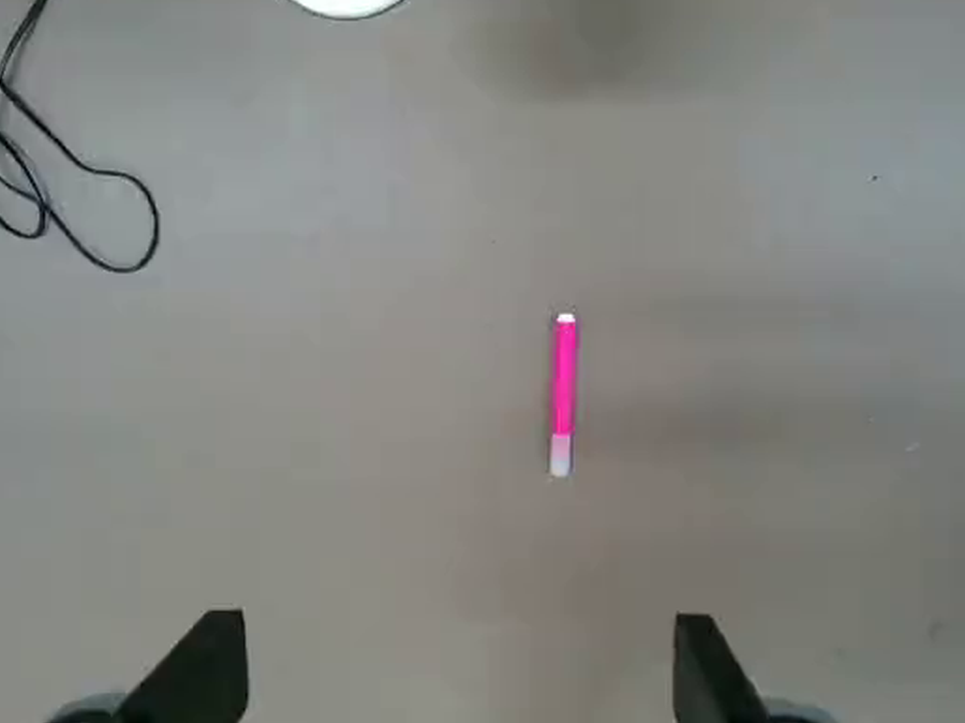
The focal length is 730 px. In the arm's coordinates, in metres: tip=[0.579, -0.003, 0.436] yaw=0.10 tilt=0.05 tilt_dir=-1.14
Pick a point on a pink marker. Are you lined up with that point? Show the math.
Pink marker: pixel (564, 326)
Where the gripper would land: (493, 356)
Error right in the picture ≈ 0.056 m
Error up in the picture ≈ 0.024 m
Picture right, in the arm's axes = (cos(yaw), sin(yaw)) = (cos(0.10), sin(0.10)) = (0.995, 0.100)
Picture up, in the arm's axes = (-sin(yaw), cos(yaw)) = (-0.100, 0.995)
Move = error right × picture right + error up × picture up = 0.056 × (0.995, 0.100) + 0.024 × (-0.100, 0.995) = (0.053, 0.029) m
New position = tip + move = (0.579, -0.003) + (0.053, 0.029) = (0.632, 0.026) m
Length of the move = √(0.053² + 0.029²) = 0.060 m
Lined up (within 0.02 m)? 0.060 ≥ 0.02, so no
